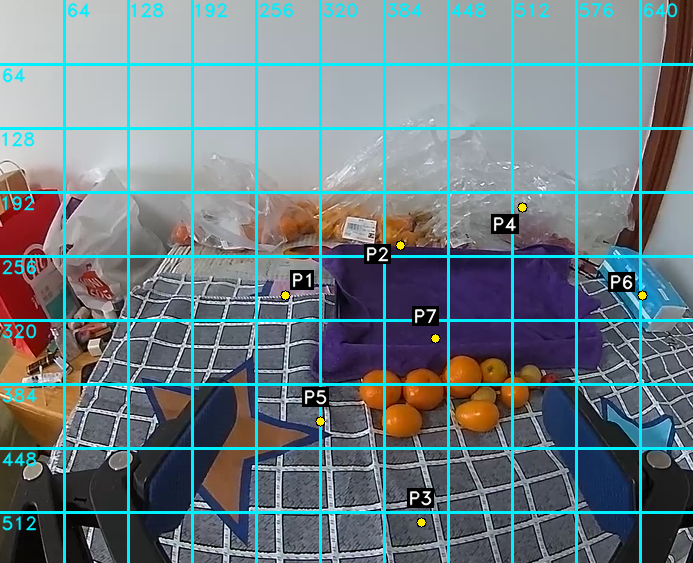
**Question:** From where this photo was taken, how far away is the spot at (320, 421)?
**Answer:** Approximately 12.7 inches

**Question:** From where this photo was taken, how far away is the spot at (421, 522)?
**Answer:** Approximately 9.5 inches

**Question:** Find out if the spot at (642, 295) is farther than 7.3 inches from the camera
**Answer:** Yep

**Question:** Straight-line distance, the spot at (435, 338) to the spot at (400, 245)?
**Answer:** Approximately 8.1 inches

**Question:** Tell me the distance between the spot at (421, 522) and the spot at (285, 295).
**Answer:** Approximately 12.8 inches

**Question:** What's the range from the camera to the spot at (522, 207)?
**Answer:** Approximately 20.5 inches

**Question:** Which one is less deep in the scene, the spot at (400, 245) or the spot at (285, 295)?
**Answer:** The spot at (285, 295)

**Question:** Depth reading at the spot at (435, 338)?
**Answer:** Approximately 16.5 inches

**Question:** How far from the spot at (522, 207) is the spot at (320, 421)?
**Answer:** Approximately 17.2 inches

